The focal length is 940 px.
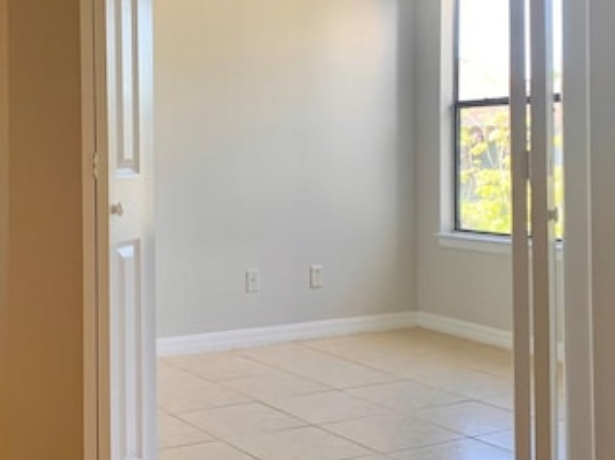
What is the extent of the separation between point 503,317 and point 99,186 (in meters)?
3.38

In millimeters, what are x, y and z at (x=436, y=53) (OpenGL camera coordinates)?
(769, 1063, -5631)

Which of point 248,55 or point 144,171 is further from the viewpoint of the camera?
point 248,55

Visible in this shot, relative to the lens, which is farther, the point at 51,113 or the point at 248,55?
the point at 248,55

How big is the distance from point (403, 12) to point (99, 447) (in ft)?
12.9

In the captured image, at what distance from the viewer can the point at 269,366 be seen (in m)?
4.79

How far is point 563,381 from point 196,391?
7.31ft

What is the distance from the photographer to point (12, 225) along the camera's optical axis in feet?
8.85

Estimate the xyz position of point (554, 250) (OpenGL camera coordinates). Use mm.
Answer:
(559, -43, -2199)

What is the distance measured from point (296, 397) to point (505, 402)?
0.89 metres

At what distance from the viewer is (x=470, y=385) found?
4.45m

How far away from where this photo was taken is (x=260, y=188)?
5256 mm

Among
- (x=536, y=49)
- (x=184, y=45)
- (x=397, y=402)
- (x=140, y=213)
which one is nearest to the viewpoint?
(x=536, y=49)

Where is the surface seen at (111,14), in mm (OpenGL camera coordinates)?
(-506, 556, -2352)

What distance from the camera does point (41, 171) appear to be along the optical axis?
2.64 meters

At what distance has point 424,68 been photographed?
573 centimetres

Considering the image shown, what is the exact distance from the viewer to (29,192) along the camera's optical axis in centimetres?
266

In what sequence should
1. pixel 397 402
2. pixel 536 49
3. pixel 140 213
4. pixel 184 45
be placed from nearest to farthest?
1. pixel 536 49
2. pixel 140 213
3. pixel 397 402
4. pixel 184 45

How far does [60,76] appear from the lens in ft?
8.55

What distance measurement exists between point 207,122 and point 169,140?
251mm

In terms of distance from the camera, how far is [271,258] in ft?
17.4

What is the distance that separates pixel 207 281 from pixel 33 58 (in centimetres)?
261
